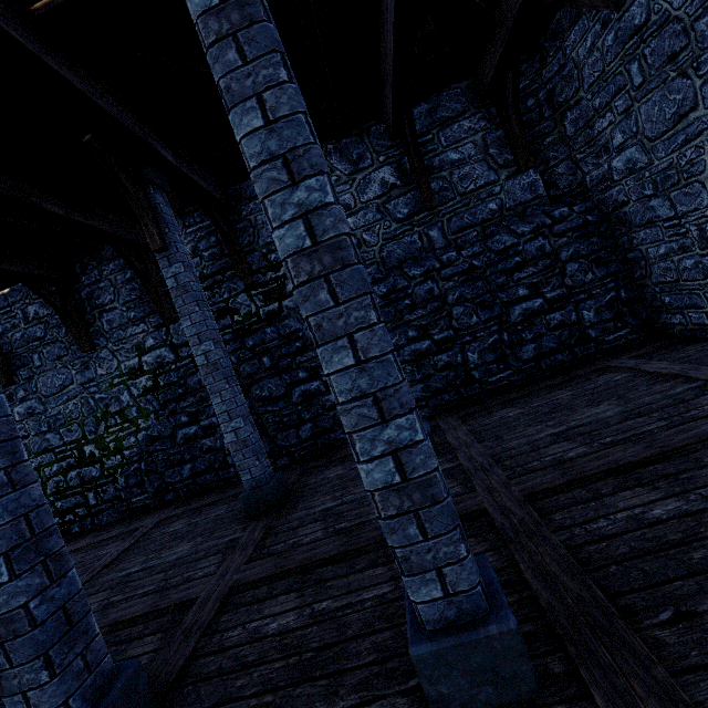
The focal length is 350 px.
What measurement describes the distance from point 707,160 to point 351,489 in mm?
6397

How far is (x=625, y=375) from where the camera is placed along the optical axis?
208 inches

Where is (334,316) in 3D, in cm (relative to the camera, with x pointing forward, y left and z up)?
(172, 9, 18)

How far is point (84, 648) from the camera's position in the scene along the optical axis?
7.23 feet

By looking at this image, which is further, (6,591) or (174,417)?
(174,417)

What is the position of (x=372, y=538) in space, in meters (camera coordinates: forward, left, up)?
(3.46, -0.18, -1.80)

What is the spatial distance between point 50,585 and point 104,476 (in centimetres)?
755

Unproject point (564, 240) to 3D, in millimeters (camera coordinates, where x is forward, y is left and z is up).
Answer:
(6617, -3939, 2120)

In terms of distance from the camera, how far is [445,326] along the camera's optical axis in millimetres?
6922

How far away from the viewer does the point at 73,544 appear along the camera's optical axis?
24.9ft

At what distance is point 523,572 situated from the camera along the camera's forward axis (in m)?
2.38

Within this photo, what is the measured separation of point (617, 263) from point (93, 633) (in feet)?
28.2

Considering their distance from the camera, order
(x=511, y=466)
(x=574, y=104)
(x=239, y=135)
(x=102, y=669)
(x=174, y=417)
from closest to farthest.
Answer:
(x=239, y=135) → (x=102, y=669) → (x=511, y=466) → (x=574, y=104) → (x=174, y=417)

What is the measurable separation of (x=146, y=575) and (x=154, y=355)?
15.8 feet

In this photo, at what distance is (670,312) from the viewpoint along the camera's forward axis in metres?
6.09

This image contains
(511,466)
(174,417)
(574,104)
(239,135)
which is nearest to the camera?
(239,135)

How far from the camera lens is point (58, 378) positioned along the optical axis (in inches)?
327

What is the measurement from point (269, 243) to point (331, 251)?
21.3 ft

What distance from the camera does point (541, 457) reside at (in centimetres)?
386

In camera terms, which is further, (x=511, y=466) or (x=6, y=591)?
(x=511, y=466)

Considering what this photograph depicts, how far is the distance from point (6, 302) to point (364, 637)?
1062 centimetres

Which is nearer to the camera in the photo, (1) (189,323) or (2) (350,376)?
(2) (350,376)

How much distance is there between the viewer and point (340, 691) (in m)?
2.07
